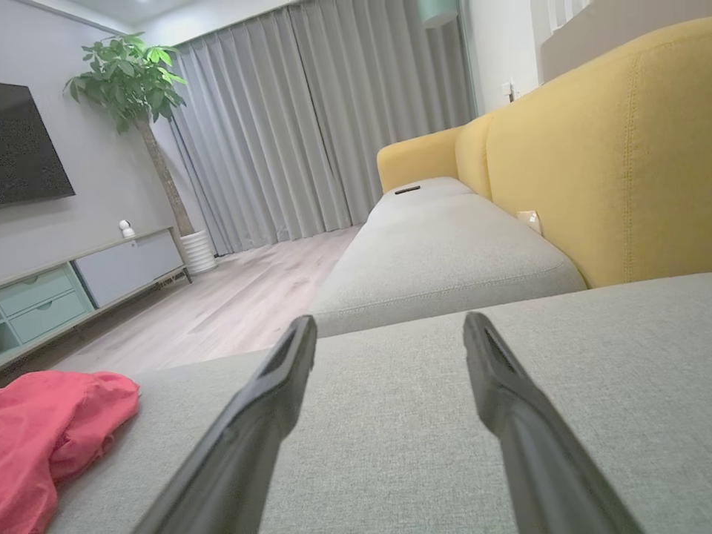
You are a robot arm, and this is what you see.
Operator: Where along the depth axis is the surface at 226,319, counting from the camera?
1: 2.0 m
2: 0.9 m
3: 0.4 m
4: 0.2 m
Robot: 1
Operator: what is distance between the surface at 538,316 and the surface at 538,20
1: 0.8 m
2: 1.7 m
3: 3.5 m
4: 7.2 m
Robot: 2
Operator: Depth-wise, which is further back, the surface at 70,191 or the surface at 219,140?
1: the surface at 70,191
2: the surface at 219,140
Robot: 2
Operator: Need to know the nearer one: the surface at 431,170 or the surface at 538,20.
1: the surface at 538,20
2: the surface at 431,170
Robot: 1
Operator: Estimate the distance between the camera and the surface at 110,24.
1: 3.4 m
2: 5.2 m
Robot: 1
